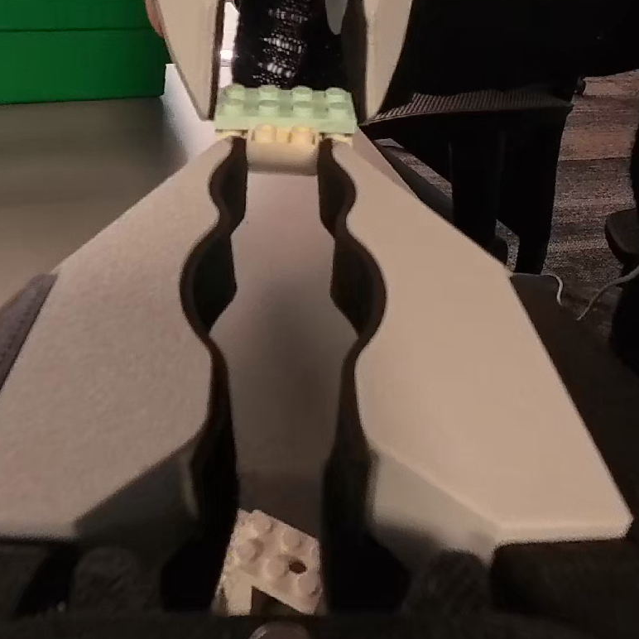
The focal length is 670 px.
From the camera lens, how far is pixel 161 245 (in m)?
0.099

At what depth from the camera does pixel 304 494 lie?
0.217 m

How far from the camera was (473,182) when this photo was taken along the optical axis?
0.627 meters

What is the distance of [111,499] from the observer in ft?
0.225

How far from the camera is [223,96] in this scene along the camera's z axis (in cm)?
14.9

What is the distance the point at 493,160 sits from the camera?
0.605m

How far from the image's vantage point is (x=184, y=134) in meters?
0.403
